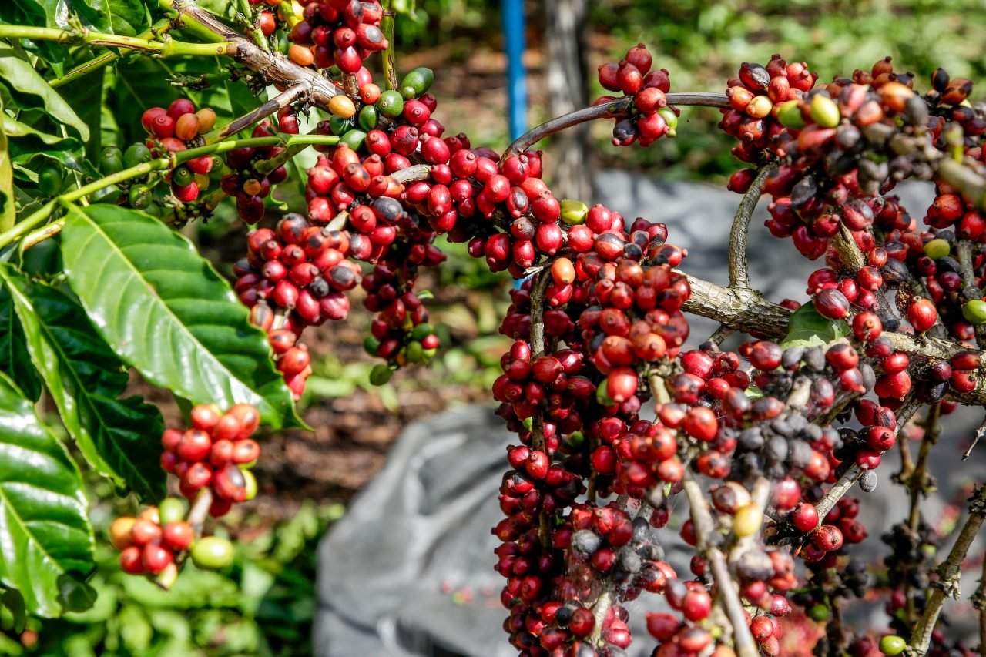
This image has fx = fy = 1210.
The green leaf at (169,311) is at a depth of 55.1 centimetres.
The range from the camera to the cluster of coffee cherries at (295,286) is 55.6 centimetres.
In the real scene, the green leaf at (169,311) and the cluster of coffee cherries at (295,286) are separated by 5.7 centimetres, point to point.
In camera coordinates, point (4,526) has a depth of 54.2 centimetres.
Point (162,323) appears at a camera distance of 54.7 centimetres.
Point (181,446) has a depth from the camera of 51.7 centimetres.
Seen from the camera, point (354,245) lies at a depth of 57.4 centimetres.
